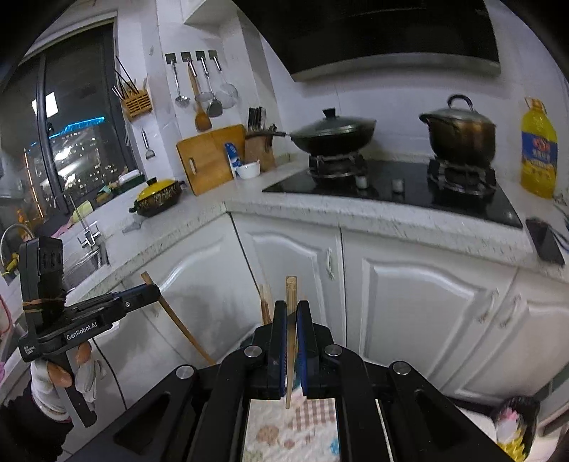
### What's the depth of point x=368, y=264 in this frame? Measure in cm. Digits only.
53.0

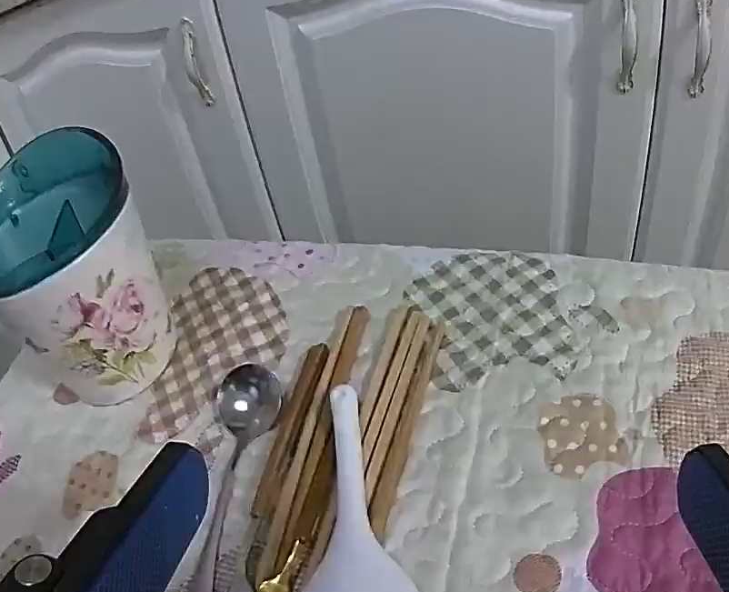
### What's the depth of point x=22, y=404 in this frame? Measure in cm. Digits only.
35.6

